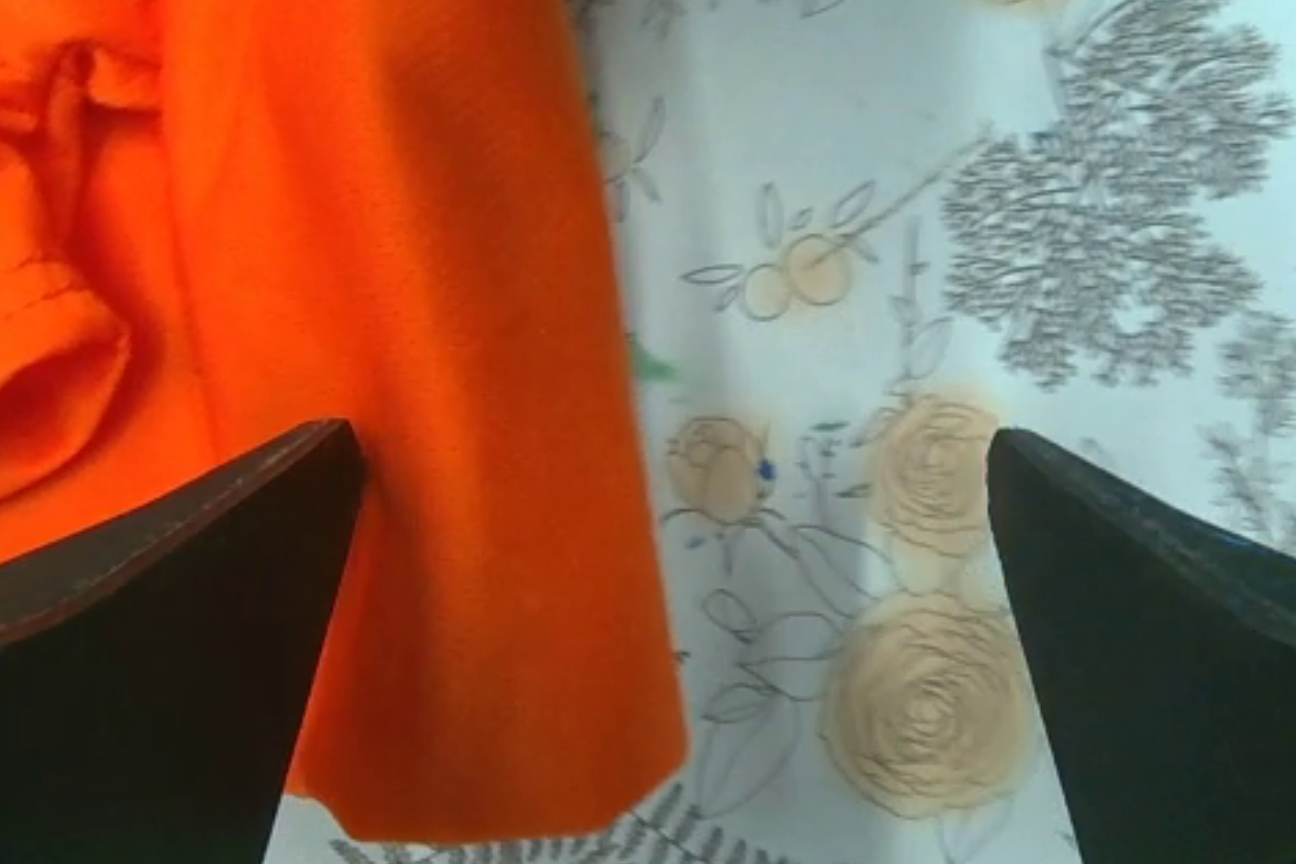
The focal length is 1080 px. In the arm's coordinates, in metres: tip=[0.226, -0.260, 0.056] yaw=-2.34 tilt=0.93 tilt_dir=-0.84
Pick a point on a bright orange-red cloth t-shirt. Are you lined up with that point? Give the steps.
Bright orange-red cloth t-shirt: at (210, 138)
Where the gripper would land if it went straight down: (653, 435)
Gap right in the picture ≈ -0.067 m
Gap up in the picture ≈ 0.045 m
Picture right, in the arm's axes = (cos(yaw), sin(yaw)) = (cos(-2.34), sin(-2.34)) = (-0.696, -0.718)
Picture up, in the arm's axes = (-sin(yaw), cos(yaw)) = (0.718, -0.696)
Move = gap right * picture right + gap up * picture up = -0.067 * (-0.696, -0.718) + 0.045 * (0.718, -0.696) = (0.079, 0.017) m
New position = tip + move = (0.226, -0.260) + (0.079, 0.017) = (0.305, -0.243) m
Length of the move = sqrt(0.079^2 + 0.017^2) = 0.081 m
Lined up (within 0.02 m)? 0.081 >= 0.02, so no
